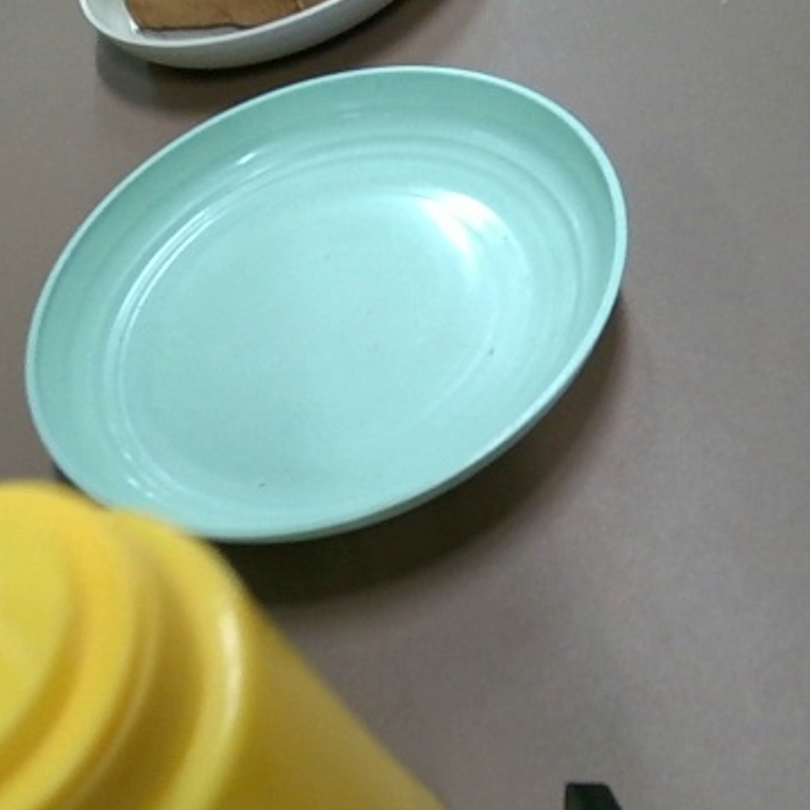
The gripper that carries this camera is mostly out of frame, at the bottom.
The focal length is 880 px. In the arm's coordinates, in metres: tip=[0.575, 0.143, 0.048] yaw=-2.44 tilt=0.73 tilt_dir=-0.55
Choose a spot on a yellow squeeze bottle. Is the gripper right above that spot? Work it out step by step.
Yellow squeeze bottle: pixel (53, 731)
Spot straight below the gripper: (314, 799)
Offset right in the picture ≈ 0.009 m (measured parallel to the ground, though from here the point appears left of the landing spot)
Offset up in the picture ≈ -0.016 m (measured parallel to the ground, though from here the point appears above the landing spot)
Picture right, in the arm's axes = (cos(yaw), sin(yaw)) = (cos(-2.44), sin(-2.44)) = (-0.764, -0.645)
Picture up, in the arm's axes = (-sin(yaw), cos(yaw)) = (0.645, -0.764)
Move = offset right × picture right + offset up × picture up = 0.009 × (-0.764, -0.645) + (-0.016) × (0.645, -0.764) = (-0.017, 0.006) m
New position = tip + move = (0.575, 0.143) + (-0.017, 0.006) = (0.558, 0.149) m
Length of the move = √((-0.017)² + 0.006²) = 0.018 m
Lined up (within 0.02 m)? 0.018 < 0.02, so yes
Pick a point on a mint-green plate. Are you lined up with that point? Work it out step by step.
Mint-green plate: pixel (345, 290)
Spot straight below the gripper: (314, 799)
Offset right in the picture ≈ -0.009 m (measured parallel to the ground, though from here the point appears right of the landing spot)
Offset up in the picture ≈ 0.179 m
Picture right, in the arm's axes = (cos(yaw), sin(yaw)) = (cos(-2.44), sin(-2.44)) = (-0.764, -0.645)
Picture up, in the arm's axes = (-sin(yaw), cos(yaw)) = (0.645, -0.764)
Move = offset right × picture right + offset up × picture up = -0.009 × (-0.764, -0.645) + 0.179 × (0.645, -0.764) = (0.122, -0.131) m
New position = tip + move = (0.575, 0.143) + (0.122, -0.131) = (0.697, 0.012) m
Length of the move = √(0.122² + (-0.131)²) = 0.179 m
Lined up (within 0.02 m)? 0.179 ≥ 0.02, so no
